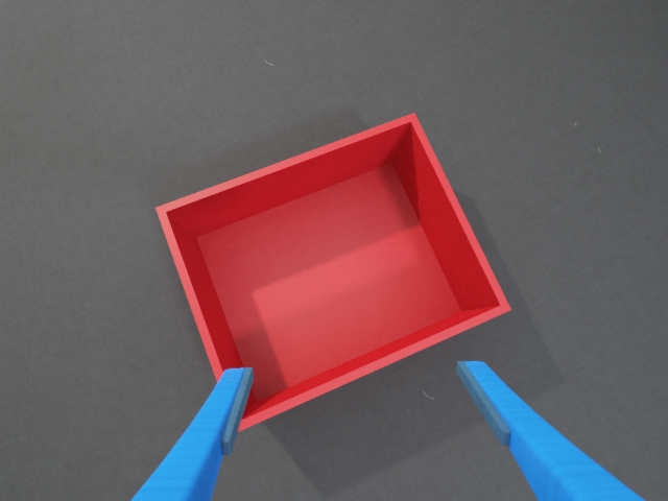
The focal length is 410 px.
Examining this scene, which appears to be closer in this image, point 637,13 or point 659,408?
point 659,408

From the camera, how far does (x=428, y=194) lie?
37.0 centimetres

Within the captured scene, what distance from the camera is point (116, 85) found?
0.435m

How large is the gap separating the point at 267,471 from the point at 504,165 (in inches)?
15.08

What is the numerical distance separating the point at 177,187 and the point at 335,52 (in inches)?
8.92

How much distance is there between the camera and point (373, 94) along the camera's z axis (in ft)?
1.471

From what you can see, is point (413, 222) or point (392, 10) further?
point (392, 10)

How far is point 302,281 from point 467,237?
16.0 cm

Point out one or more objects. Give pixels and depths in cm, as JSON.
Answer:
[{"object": "bin", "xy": [330, 265], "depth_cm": 40.5}]

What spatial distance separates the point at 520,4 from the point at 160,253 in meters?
0.491

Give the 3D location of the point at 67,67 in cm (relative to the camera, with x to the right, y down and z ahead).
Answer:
(-28.3, -19.4, 43.7)

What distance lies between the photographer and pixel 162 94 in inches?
17.16

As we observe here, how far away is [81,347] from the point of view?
1.250 ft

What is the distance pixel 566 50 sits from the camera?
0.472 meters

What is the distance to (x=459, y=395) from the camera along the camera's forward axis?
39.0 cm

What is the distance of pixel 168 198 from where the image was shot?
0.413 meters

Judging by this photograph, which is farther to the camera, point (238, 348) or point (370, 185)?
point (370, 185)

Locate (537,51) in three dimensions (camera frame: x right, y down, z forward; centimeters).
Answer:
(23.2, -22.7, 47.0)
